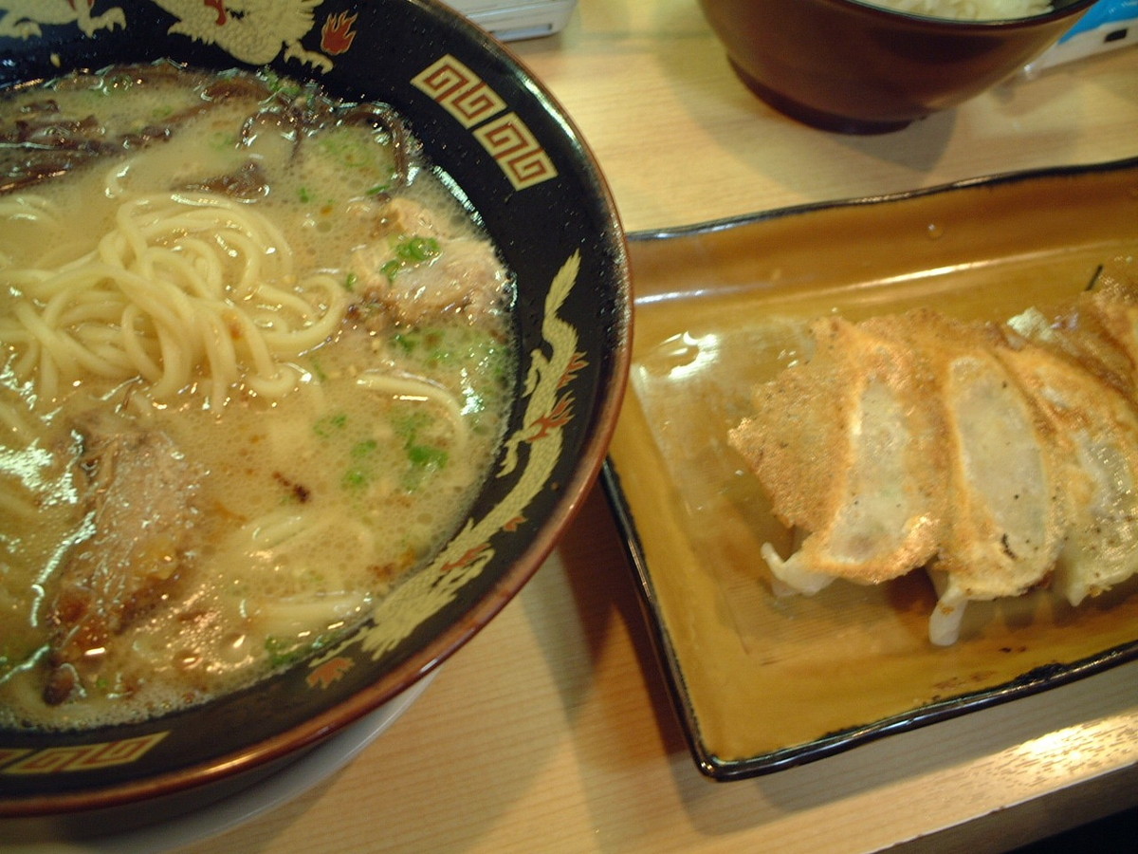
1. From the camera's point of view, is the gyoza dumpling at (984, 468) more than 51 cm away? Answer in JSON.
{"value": false}
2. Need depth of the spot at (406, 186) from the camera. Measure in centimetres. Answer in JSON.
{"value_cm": 32.1}
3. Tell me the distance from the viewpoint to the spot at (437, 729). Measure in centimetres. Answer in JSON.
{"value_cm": 27.9}
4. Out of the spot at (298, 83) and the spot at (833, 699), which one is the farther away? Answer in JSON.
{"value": "spot at (298, 83)"}
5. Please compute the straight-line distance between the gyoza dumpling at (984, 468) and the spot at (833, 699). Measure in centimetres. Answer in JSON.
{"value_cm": 7.7}
